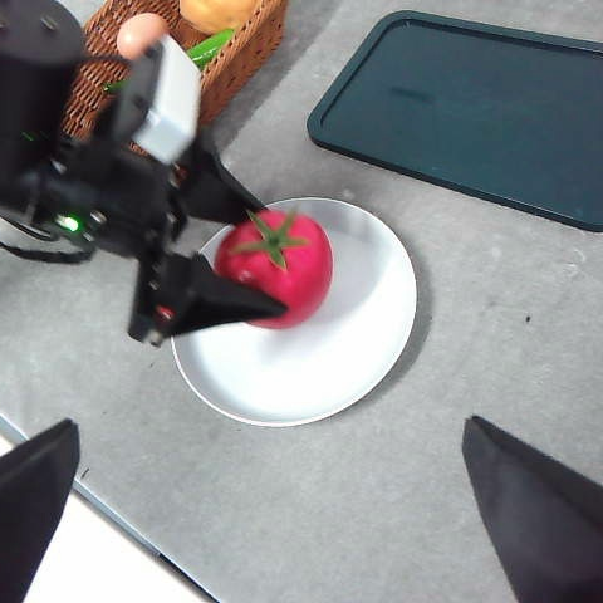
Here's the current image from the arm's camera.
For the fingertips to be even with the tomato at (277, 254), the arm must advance 23 centimetres.
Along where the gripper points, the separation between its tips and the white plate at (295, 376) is 25 centimetres.
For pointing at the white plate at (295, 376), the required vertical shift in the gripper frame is down.
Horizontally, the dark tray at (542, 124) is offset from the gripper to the right.
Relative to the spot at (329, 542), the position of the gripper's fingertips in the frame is higher.
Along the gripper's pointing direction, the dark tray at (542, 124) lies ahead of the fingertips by 35 centimetres.
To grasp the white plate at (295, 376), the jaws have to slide right.
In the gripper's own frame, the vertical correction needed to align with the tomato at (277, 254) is 3 centimetres down.
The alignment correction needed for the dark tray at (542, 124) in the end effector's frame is 21 centimetres to the right and 4 centimetres up.
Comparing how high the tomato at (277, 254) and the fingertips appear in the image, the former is higher.
